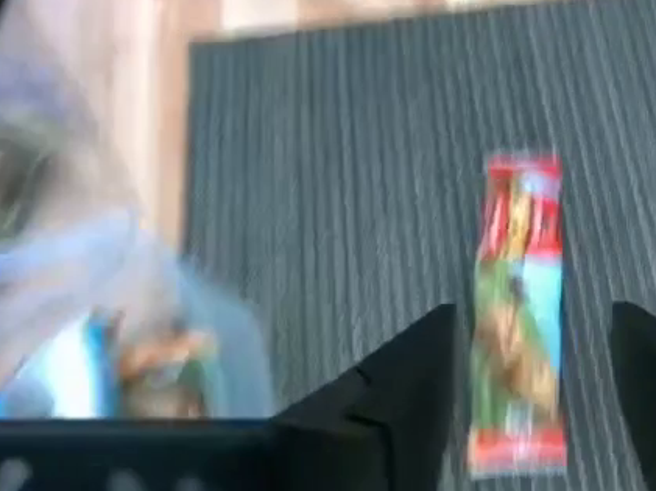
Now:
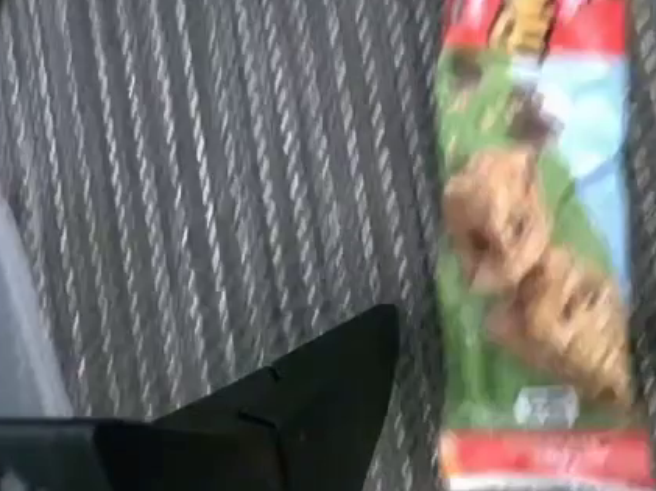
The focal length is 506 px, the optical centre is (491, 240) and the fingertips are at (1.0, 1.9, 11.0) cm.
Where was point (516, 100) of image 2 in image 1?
[511, 283]
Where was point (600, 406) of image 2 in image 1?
[543, 420]
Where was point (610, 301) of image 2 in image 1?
[549, 370]
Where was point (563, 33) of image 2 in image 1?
[532, 254]
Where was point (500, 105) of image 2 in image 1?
[503, 286]
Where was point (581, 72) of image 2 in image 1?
[541, 270]
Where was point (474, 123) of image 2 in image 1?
[490, 293]
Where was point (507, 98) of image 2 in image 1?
[506, 283]
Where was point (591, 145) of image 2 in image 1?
[544, 301]
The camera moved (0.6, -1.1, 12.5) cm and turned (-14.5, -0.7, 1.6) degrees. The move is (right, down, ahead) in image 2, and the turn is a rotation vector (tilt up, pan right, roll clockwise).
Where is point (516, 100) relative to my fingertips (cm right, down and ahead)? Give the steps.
In image 1: (511, 283)
Lens distortion: small
Without the rotation = (511, 283) rotated by (14.5, 0.7, -1.6) degrees = (517, 153)
Parallax in y = 153 - 100 = 53 px
Pixels from centre = 153 - 240 = -87 px
Depth = (focal length * move down - pixels from centre * move ahead) / parallax = (506 * (-1.1) - (-87) * 12.5) / 53 = (-556.6 - (-1087.5)) / 53 = 530.9 / 53 = 10.0 cm
Right of the camera = (x - centre x) * depth / focal length = (516 - 491) * 10.0 / 506 = 0.5 cm
Down from the camera = (y - centre y) * depth / focal length = (100 - 240) * 10.0 / 506 = -2.8 cm
From the fingertips = (right, down, depth) - fingertips = (0.5, -2.8, 10.0) - (1.0, 1.9, 11.0) = (-0.5, -4.7, -1.0) cm
Between the fingers? no
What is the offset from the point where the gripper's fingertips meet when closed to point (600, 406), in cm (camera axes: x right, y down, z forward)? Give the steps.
In image 1: (543, 420)
Lens distortion: small
Without the rotation = (543, 420) rotated by (14.5, 0.7, -1.6) degrees = (549, 284)
Parallax in y = 284 - 406 = -122 px
Pixels from centre = 284 - 240 = 44 px
Depth = (focal length * move down - pixels from centre * move ahead) / parallax = (506 * (-1.1) - 44 * 12.5) / (-122) = (-556.6 - 550) / (-122) = -1106.6 / (-122) = 9.1 cm
Right of the camera = (x - centre x) * depth / focal length = (600 - 491) * 9.1 / 506 = 2.0 cm
Down from the camera = (y - centre y) * depth / focal length = (406 - 240) * 9.1 / 506 = 3.0 cm
From the fingertips = (right, down, depth) - fingertips = (2.0, 3.0, 9.1) - (1.0, 1.9, 11.0) = (1.0, 1.1, -1.9) cm
Between the fingers? yes
